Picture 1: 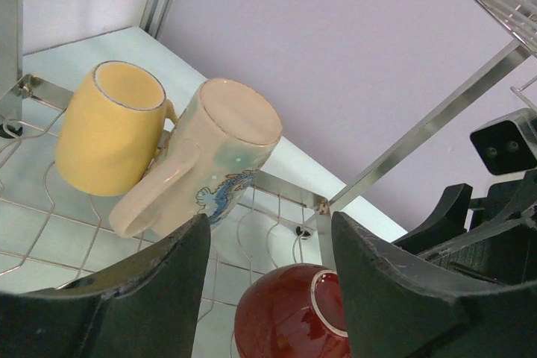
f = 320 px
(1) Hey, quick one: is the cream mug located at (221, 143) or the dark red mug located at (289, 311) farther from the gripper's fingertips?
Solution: The dark red mug
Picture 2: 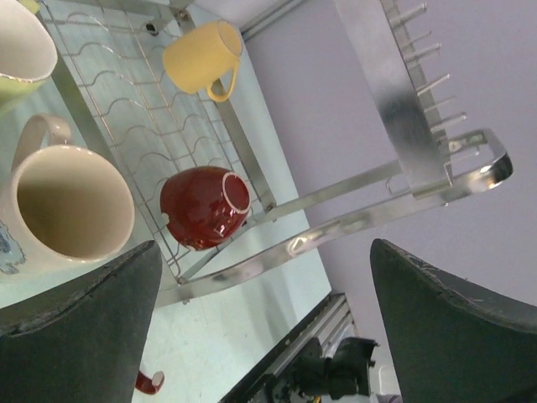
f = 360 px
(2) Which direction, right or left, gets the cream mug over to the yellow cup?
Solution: Right
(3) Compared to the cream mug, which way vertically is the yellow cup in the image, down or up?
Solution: Up
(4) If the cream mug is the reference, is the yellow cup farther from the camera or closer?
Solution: Farther
